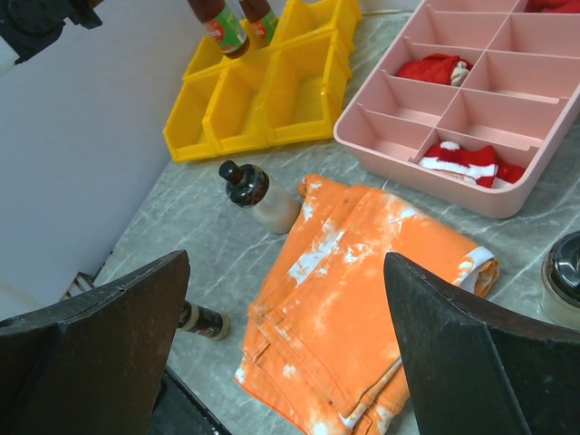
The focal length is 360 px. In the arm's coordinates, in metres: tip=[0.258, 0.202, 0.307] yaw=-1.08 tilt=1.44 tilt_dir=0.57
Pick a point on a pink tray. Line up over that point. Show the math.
Pink tray: pixel (517, 104)
Spot straight below the gripper: (436, 361)
Offset right in the image: about 0.146 m
Offset up in the image: about 0.244 m
Image right, in the arm's axes = (cos(yaw), sin(yaw)) = (cos(-1.08), sin(-1.08)) = (0.471, -0.882)
Image up, in the arm's axes = (-sin(yaw), cos(yaw)) = (0.882, 0.471)
Move = offset right * image right + offset up * image up = 0.146 * (0.471, -0.882) + 0.244 * (0.882, 0.471) = (0.284, -0.014) m
New position = tip + move = (0.258, 0.202) + (0.284, -0.014) = (0.542, 0.188) m
Distance to move = sqrt(0.284^2 + (-0.014)^2) = 0.284 m
Lined up already (within 0.02 m)? 0.284 >= 0.02, so no
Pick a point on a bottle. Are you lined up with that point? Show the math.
Bottle: pixel (250, 188)
Spot straight below the gripper: (436, 361)
Offset right in the image: about -0.170 m
Offset up in the image: about 0.209 m
Image right, in the arm's axes = (cos(yaw), sin(yaw)) = (cos(-1.08), sin(-1.08)) = (0.471, -0.882)
Image up, in the arm's axes = (-sin(yaw), cos(yaw)) = (0.882, 0.471)
Move = offset right * image right + offset up * image up = -0.170 * (0.471, -0.882) + 0.209 * (0.882, 0.471) = (0.104, 0.248) m
New position = tip + move = (0.258, 0.202) + (0.104, 0.248) = (0.362, 0.450) m
Distance to move = sqrt(0.104^2 + 0.248^2) = 0.269 m
Lined up (within 0.02 m)? 0.269 >= 0.02, so no
